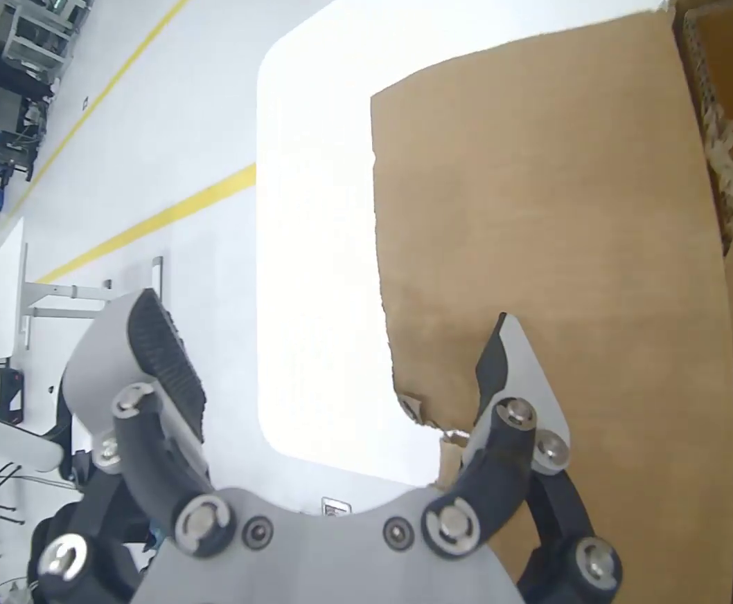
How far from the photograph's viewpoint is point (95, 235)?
210.9 centimetres

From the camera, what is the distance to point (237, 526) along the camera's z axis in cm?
5.8

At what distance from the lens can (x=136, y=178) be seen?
6.103 feet

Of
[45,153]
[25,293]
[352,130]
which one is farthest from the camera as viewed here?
[45,153]

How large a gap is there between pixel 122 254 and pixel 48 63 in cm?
369.4

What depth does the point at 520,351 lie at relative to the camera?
10.5 centimetres

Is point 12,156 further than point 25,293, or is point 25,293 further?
point 12,156

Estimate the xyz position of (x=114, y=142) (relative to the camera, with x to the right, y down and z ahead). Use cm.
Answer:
(-177.9, -113.5, 211.3)

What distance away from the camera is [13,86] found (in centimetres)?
317.9

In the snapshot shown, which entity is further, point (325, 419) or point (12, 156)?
point (12, 156)

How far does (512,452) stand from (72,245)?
3.319 m

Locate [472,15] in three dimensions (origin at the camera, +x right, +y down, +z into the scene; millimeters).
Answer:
(99, -266, 302)

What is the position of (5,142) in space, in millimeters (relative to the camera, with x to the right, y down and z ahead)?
(-4347, -1940, 3312)

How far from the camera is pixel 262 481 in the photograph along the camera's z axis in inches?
47.22

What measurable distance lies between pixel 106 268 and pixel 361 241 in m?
2.344

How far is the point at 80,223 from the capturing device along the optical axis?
2309mm

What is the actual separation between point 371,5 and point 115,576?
0.493 m

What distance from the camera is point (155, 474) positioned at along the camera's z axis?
0.208 feet

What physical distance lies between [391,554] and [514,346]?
0.071m

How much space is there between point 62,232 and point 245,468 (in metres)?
2.813

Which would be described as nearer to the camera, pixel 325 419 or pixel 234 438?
pixel 325 419

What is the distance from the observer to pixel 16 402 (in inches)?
109.07

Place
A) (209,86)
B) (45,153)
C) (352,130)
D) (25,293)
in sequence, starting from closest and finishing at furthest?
(352,130) → (25,293) → (209,86) → (45,153)
